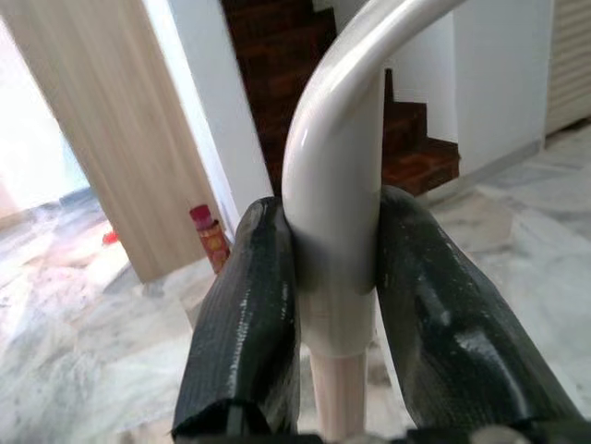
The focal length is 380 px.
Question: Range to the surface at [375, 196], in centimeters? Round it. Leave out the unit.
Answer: 8

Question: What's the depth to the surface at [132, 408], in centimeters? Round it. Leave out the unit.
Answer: 107

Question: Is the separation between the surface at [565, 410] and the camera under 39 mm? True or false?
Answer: False.

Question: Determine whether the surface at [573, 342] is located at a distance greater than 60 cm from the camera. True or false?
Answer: True.

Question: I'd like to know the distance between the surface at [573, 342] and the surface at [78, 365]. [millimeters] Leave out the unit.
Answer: 1493

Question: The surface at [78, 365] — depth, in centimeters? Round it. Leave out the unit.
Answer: 128

